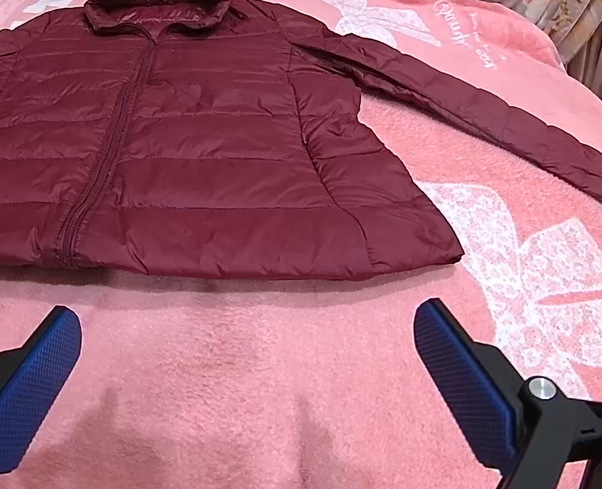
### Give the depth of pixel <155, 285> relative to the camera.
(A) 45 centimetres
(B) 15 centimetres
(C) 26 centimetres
C

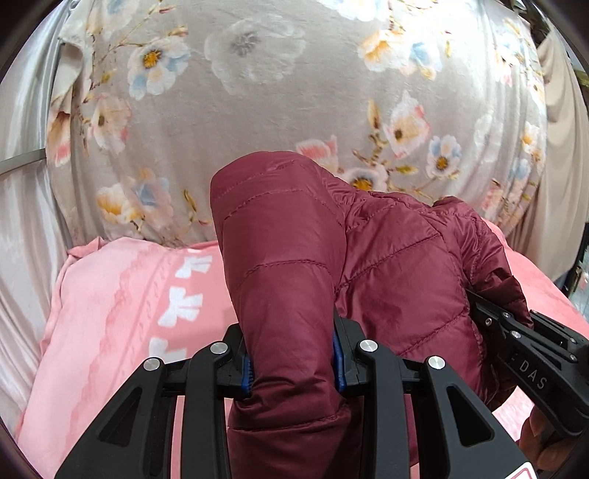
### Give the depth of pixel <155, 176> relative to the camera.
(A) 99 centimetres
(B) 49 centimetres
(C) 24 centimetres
B

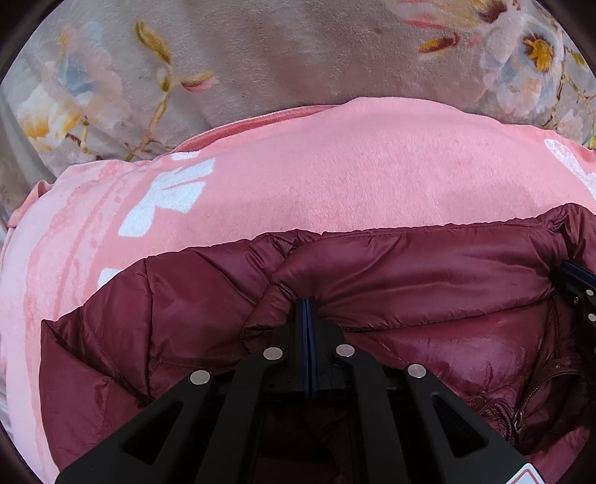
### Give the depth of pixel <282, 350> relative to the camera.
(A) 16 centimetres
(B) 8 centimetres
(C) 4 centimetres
B

